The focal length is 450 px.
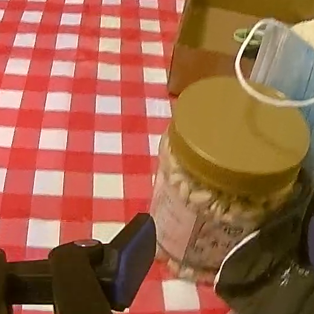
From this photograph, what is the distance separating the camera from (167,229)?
1.087 feet

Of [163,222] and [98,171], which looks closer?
[163,222]

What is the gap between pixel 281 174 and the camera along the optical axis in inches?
10.56

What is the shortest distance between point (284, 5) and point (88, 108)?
33.7cm

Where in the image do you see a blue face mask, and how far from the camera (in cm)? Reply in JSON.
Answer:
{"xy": [306, 88], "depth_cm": 29.0}

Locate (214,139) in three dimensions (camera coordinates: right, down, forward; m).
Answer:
(0.035, -0.011, 0.275)

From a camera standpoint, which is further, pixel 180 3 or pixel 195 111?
pixel 180 3

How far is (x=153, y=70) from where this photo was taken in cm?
53.2

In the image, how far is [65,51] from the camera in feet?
1.750

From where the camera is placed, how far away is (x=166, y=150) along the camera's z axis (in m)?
0.300

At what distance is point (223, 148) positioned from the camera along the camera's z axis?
0.892 feet

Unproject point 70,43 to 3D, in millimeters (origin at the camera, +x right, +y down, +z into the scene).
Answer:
(-111, -138, 545)

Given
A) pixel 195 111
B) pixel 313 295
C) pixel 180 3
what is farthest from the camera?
pixel 180 3

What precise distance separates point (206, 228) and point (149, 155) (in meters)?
0.155

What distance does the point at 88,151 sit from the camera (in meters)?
0.435

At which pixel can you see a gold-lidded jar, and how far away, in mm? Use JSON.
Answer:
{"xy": [231, 166], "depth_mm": 263}

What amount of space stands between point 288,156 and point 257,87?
2.58 inches

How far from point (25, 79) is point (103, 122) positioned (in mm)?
111

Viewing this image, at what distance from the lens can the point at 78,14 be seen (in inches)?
23.34
